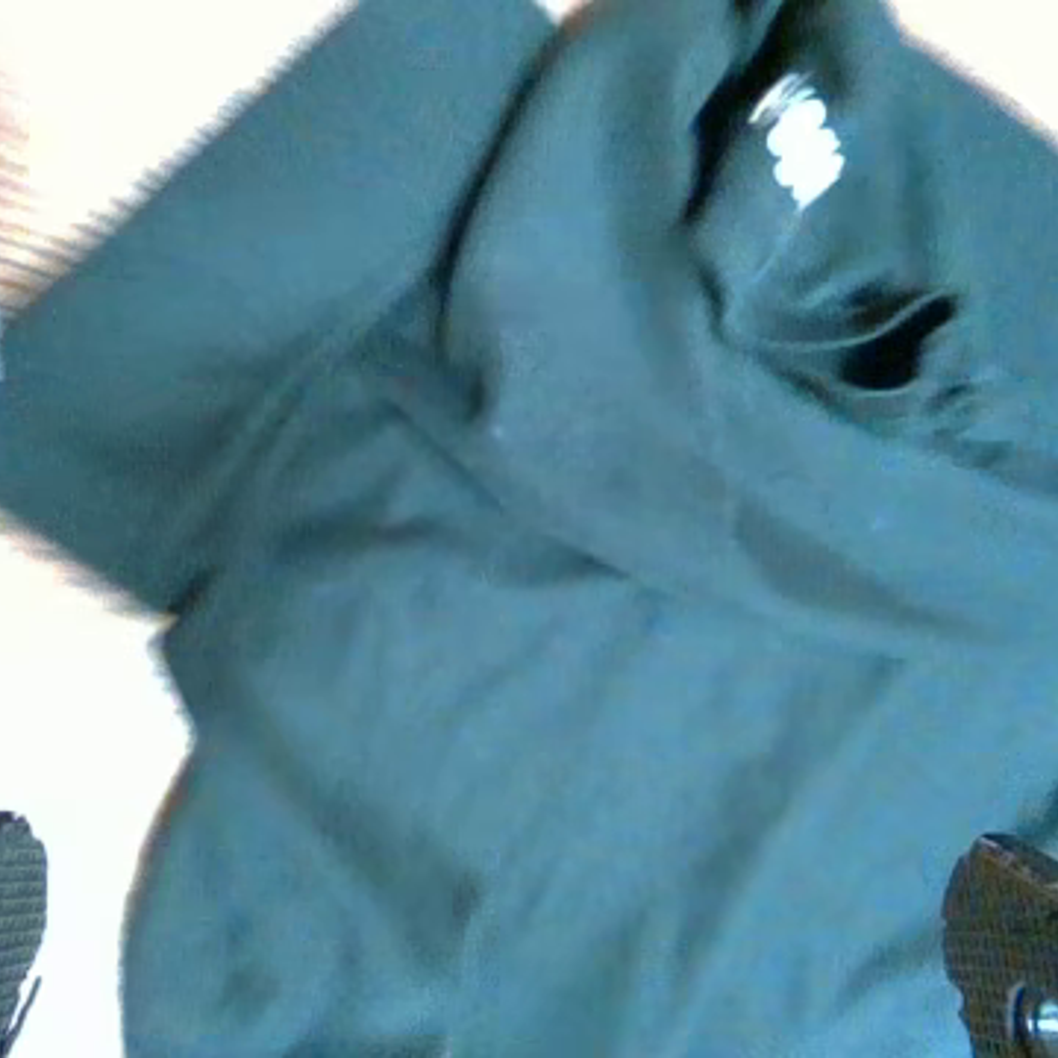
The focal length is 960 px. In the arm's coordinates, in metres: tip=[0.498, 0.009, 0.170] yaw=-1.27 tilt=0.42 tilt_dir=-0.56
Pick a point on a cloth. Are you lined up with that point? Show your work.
Cloth: at (750, 518)
Where the gripper would land: (296, 540)
Gap right in the picture ≈ 0.141 m
Gap up in the picture ≈ -0.001 m
Picture right, in the arm's axes = (cos(yaw), sin(yaw)) = (cos(-1.27), sin(-1.27)) = (0.296, -0.955)
Picture up, in the arm's axes = (-sin(yaw), cos(yaw)) = (0.955, 0.296)
Move = gap right × picture right + gap up × picture up = 0.141 × (0.296, -0.955) + (-0.001) × (0.955, 0.296) = (0.041, -0.135) m
New position = tip + move = (0.498, 0.009) + (0.041, -0.135) = (0.539, -0.126) m
Length of the move = √(0.041² + (-0.135)²) = 0.141 m
Lined up (within 0.02 m)? 0.141 ≥ 0.02, so no
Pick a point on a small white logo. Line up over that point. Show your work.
Small white logo: at (803, 145)
Where the gripper would land: (296, 540)
Gap right in the picture ≈ 0.150 m
Gap up in the picture ≈ 0.110 m
Picture right, in the arm's axes = (cos(yaw), sin(yaw)) = (cos(-1.27), sin(-1.27)) = (0.296, -0.955)
Picture up, in the arm's axes = (-sin(yaw), cos(yaw)) = (0.955, 0.296)
Move = gap right × picture right + gap up × picture up = 0.150 × (0.296, -0.955) + 0.110 × (0.955, 0.296) = (0.149, -0.111) m
New position = tip + move = (0.498, 0.009) + (0.149, -0.111) = (0.647, -0.102) m
Length of the move = √(0.149² + (-0.111)²) = 0.186 m
Already lined up (within 0.02 m)? 0.186 ≥ 0.02, so no
